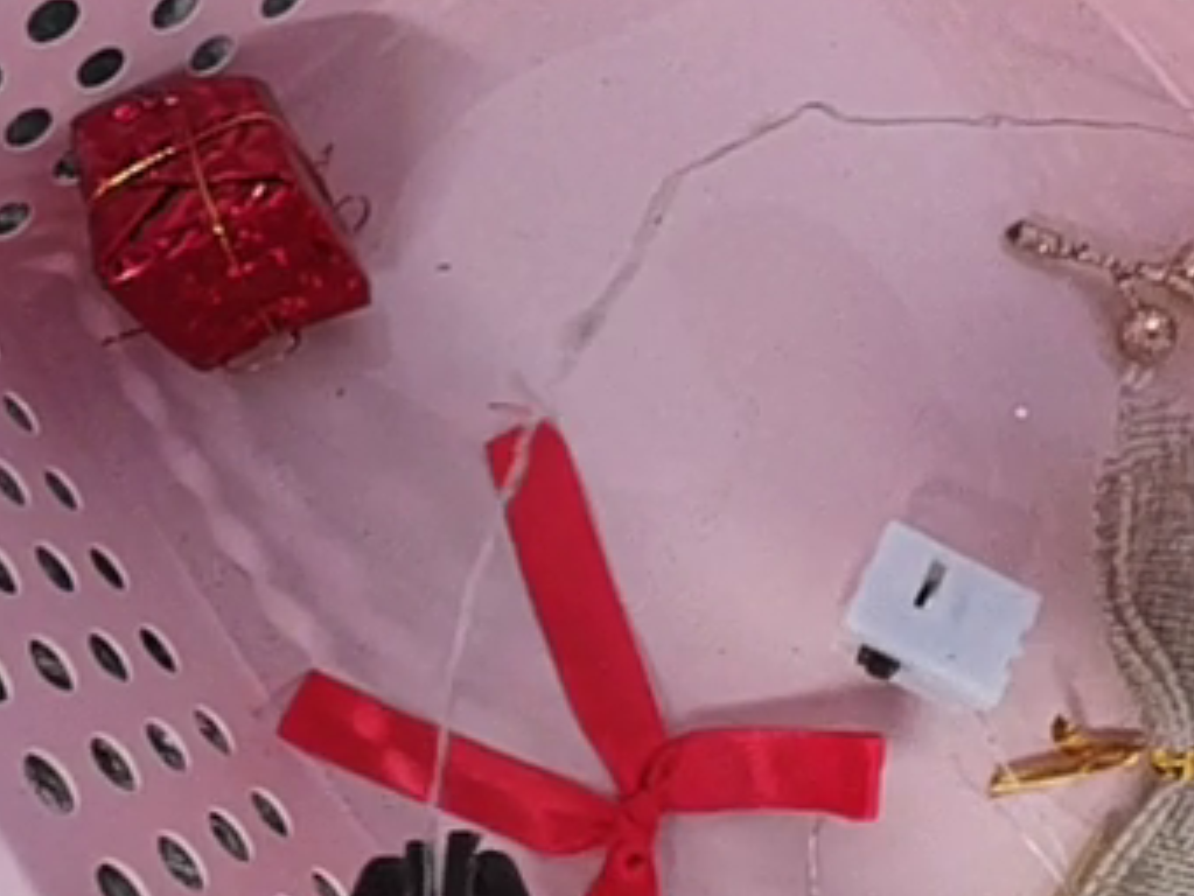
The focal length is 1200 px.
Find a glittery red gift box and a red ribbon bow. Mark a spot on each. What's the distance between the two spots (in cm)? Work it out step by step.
Glittery red gift box: pixel (225, 218), depth ≈ 16.8 cm
Red ribbon bow: pixel (635, 782), depth ≈ 17.2 cm
Difference in the image plane ≈ 10.5 cm
Depth difference = 17.2 − 16.8 = 0.4 cm
Straight-line distance = √(difference in the image plane² + depth difference²) = √(10.5² + 0.4²) = 10.5 cm
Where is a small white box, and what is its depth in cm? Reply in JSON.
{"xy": [940, 617], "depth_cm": 15.7}
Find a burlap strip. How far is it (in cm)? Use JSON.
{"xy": [1150, 610], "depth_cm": 15.5}
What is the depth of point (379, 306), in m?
0.20
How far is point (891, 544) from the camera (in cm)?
16.5
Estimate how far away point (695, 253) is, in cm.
19.3
